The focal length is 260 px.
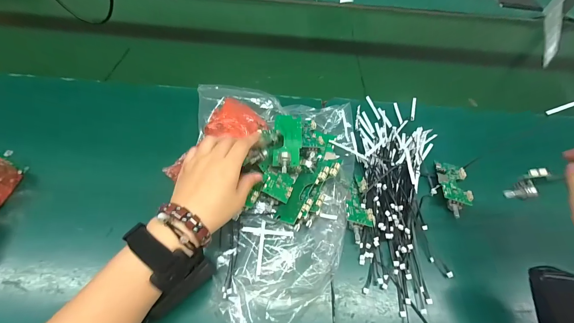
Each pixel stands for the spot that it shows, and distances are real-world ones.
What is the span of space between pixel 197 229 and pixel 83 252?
7.31 inches

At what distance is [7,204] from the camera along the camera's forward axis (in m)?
0.34

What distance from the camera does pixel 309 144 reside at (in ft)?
1.25

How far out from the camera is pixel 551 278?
0.24 metres

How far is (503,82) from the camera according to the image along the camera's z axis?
0.82 m

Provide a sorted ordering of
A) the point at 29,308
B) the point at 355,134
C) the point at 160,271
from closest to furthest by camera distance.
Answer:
the point at 160,271, the point at 29,308, the point at 355,134

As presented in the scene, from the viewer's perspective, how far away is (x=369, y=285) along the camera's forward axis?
0.31 m

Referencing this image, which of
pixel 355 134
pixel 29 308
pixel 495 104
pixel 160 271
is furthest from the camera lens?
pixel 495 104

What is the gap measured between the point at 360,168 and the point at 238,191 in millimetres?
196

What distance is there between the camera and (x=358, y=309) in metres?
0.29

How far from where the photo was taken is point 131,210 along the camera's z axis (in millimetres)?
395

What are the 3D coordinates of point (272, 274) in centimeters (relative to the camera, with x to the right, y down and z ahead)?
(-1.7, 13.3, 30.5)

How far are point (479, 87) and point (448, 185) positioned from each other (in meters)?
0.73

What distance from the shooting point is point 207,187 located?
0.26 m

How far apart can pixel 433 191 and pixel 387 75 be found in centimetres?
83.4

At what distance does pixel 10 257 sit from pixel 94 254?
9.7 centimetres

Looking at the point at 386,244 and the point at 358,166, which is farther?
the point at 358,166

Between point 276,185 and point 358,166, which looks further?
point 358,166

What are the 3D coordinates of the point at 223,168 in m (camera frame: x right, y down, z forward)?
(-0.067, 0.008, 0.275)

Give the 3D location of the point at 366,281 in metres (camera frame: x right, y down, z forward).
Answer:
(0.095, 0.143, 0.311)

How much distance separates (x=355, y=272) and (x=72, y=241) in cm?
35.0

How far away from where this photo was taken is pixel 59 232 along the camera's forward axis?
0.32 meters
